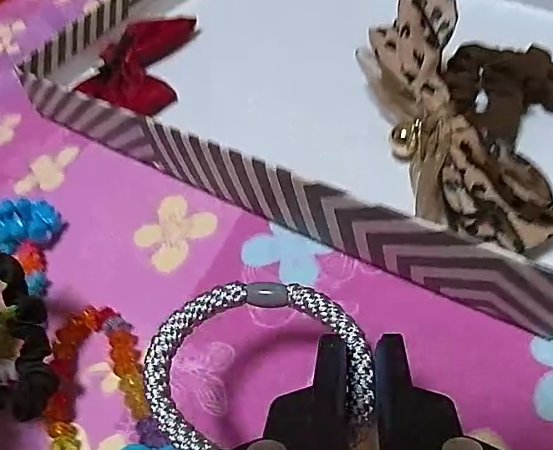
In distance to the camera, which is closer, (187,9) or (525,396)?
(525,396)

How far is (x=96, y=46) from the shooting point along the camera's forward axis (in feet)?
1.08

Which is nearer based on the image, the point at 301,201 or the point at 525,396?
the point at 525,396

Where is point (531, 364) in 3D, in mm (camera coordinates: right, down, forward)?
(80, 45, 146)

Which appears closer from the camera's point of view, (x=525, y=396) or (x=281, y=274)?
(x=525, y=396)

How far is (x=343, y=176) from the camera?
0.707 feet

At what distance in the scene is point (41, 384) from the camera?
5.79 inches

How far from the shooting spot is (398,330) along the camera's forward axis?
0.17 meters

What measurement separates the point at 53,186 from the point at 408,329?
0.20 m

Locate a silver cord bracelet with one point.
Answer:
(252,296)

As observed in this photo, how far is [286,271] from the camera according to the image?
19.2 cm

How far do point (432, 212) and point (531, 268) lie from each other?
0.06 metres

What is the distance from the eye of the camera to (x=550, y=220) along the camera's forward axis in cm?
15.9

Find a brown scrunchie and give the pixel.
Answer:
(520, 83)

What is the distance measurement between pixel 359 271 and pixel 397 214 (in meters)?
0.04

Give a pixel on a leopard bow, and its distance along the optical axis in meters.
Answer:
(432, 95), 0.205 meters

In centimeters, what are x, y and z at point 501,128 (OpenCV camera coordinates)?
(9.2, -4.0, 19.5)

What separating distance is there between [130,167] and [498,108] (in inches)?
6.96

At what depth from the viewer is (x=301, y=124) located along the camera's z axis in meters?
0.24

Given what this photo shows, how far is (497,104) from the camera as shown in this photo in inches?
7.84
